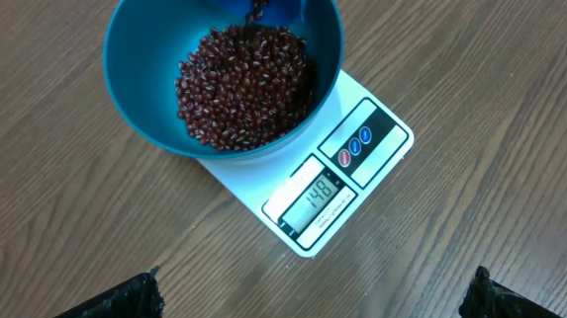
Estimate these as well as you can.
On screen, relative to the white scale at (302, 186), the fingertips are lower.
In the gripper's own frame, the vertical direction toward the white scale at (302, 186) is down.
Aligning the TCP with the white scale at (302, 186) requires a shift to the left.
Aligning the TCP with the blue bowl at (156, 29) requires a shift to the left.
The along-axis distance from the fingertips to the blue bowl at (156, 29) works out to 21.2 cm.
